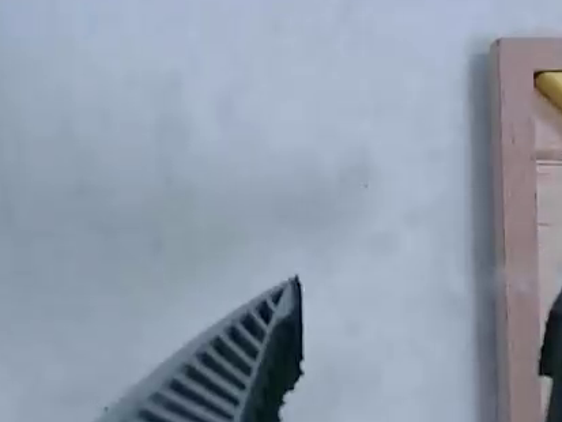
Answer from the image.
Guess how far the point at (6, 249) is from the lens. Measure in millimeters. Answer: 172 mm.
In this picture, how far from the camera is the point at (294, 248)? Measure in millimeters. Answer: 170 mm.
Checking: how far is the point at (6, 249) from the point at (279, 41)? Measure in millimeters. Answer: 92 mm.
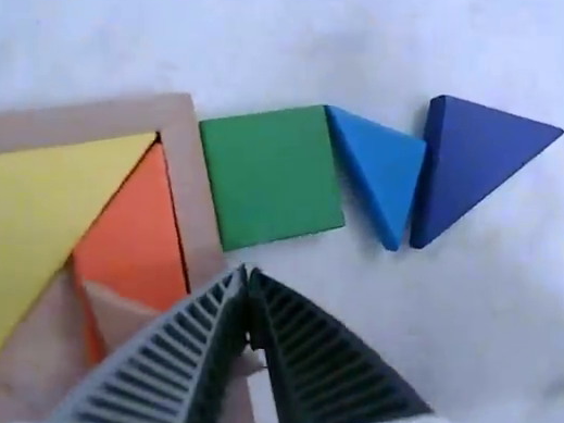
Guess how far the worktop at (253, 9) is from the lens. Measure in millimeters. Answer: 132 mm.
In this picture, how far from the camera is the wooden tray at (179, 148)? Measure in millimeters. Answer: 123 mm.
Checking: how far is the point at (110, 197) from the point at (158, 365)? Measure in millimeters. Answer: 44 mm.
